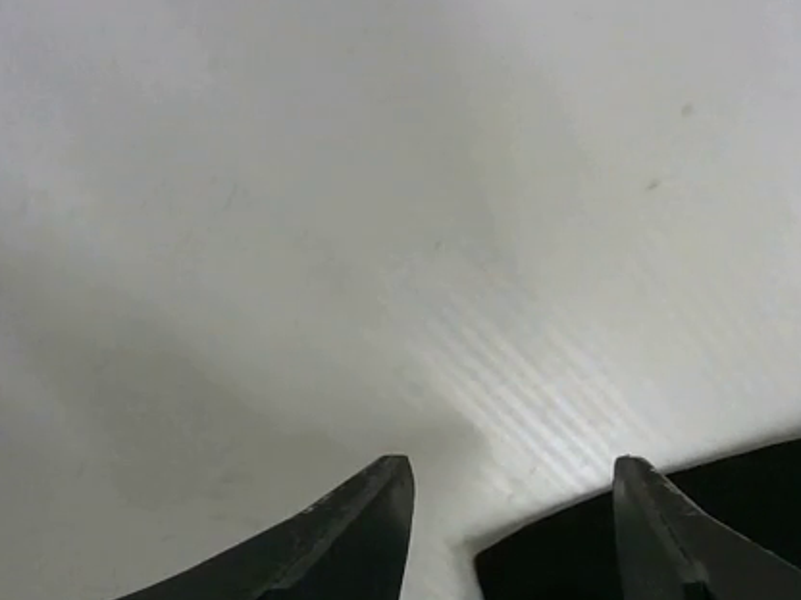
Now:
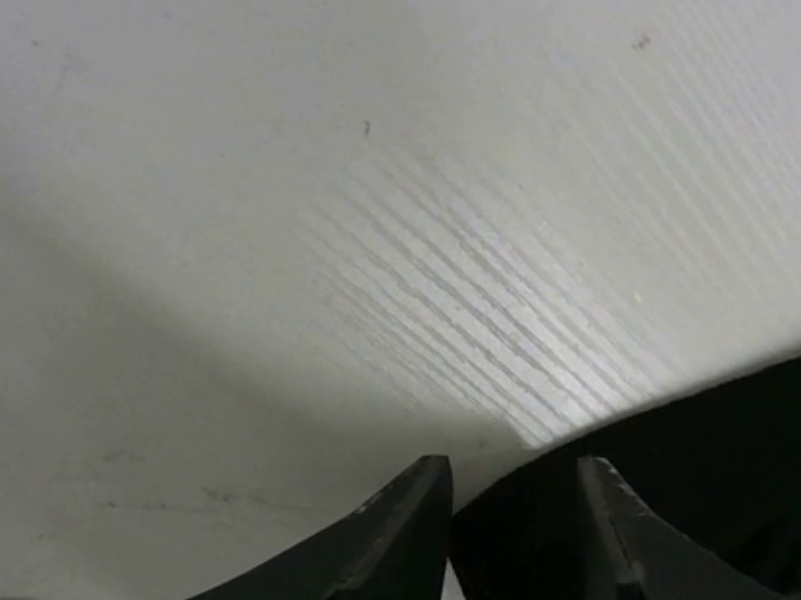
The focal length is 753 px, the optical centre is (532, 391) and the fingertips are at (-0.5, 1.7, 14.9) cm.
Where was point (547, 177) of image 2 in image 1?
[574, 286]
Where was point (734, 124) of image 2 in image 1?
[730, 249]
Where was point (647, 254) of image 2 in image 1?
[655, 350]
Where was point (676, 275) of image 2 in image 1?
[679, 368]
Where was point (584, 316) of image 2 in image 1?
[602, 396]
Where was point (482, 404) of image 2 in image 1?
[513, 461]
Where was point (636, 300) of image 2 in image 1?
[645, 387]
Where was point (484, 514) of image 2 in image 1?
[511, 554]
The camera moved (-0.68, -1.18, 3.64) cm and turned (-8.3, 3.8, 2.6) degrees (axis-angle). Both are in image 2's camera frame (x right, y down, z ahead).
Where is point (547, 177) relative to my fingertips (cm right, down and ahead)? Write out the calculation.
Match in image 1: (574, 286)
Lens distortion: small
With the camera's turn undone = (574, 286) rotated by (8.3, -3.8, -2.6) degrees = (517, 171)
Disparity in x = 517 - 547 = -30 px
Pixels from centre = 517 - 532 = -15 px
Depth = (focal length × move right - pixels from centre × move ahead) / disparity = (753 × (-0.68) - (-15) × 3.64) / (-30) = (-512.04 - (-54.6)) / (-30) = -457.44 / (-30) = 15.2 cm
Right of the camera = (x - centre x) × depth / focal length = (547 - 532) × 15.2 / 753 = 0.3 cm
Down from the camera = (y - centre y) × depth / focal length = (177 - 391) × 15.2 / 753 = -4.3 cm
From the fingertips = (right, down, depth) - fingertips = (0.3, -4.3, 15.2) - (-0.5, 1.7, 14.9) = (0.8, -6.0, 0.3) cm
Between the fingers? no
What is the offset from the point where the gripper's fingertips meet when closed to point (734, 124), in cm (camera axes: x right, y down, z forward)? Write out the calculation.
Match in image 1: (730, 249)
Lens distortion: small
With the camera's turn undone = (730, 249) rotated by (8.3, -3.8, -2.6) degrees = (675, 127)
Disparity in x = 675 - 734 = -59 px
Pixels from centre = 675 - 532 = 143 px
Depth = (focal length × move right - pixels from centre × move ahead) / disparity = (753 × (-0.68) - 143 × 3.64) / (-59) = (-512.04 - 520.52) / (-59) = -1032.56 / (-59) = 17.5 cm
Right of the camera = (x - centre x) × depth / focal length = (734 - 532) × 17.5 / 753 = 4.7 cm
Down from the camera = (y - centre y) × depth / focal length = (124 - 391) × 17.5 / 753 = -6.2 cm
From the fingertips = (right, down, depth) - fingertips = (4.7, -6.2, 17.5) - (-0.5, 1.7, 14.9) = (5.2, -7.9, 2.6) cm
Between the fingers? no
